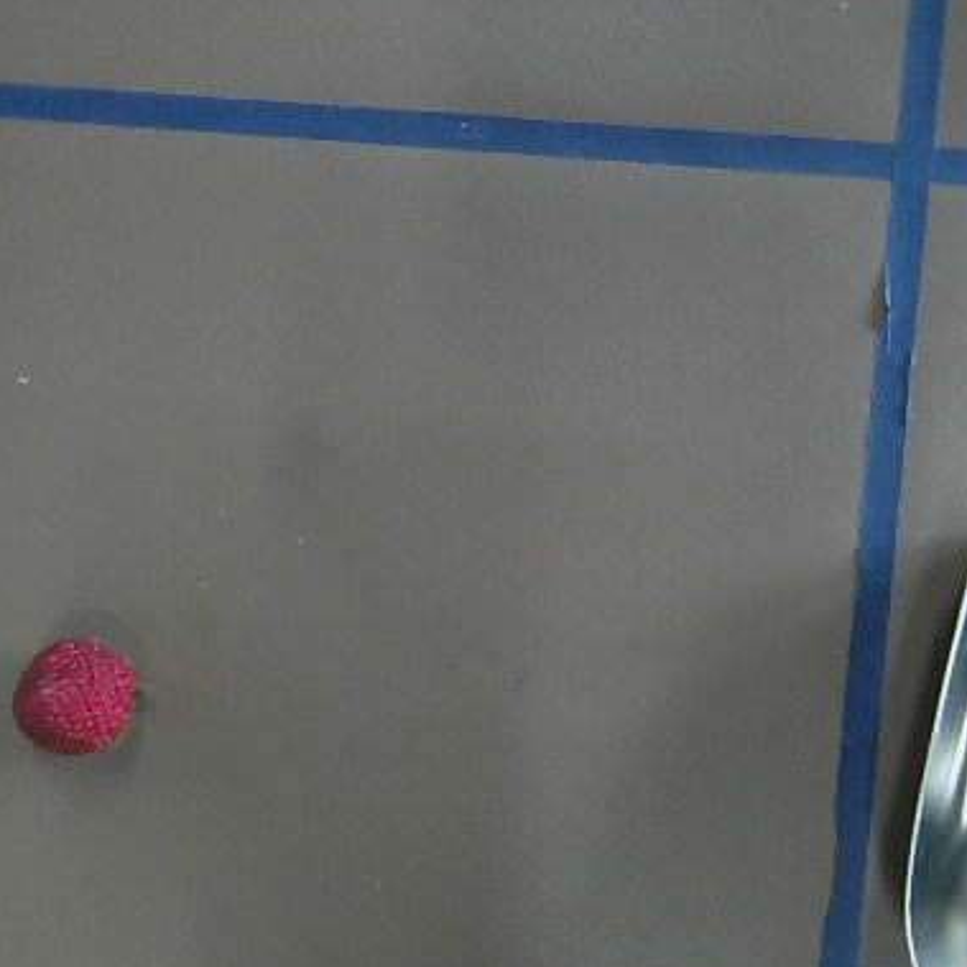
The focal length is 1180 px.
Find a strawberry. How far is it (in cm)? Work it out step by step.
Position in the image: (77, 687)
Edges: (23, 672), (128, 725)
Size in pixels = √((128 - 23)² + (725 - 672)²) = 118 px
Physical size ≈ 3.0 cm
Distance = focal length × physical size / size in pixels = 1180 × 3.0 / 118 = 30.0 cm
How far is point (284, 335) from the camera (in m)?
0.328
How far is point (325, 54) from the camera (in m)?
0.328
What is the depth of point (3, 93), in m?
0.333
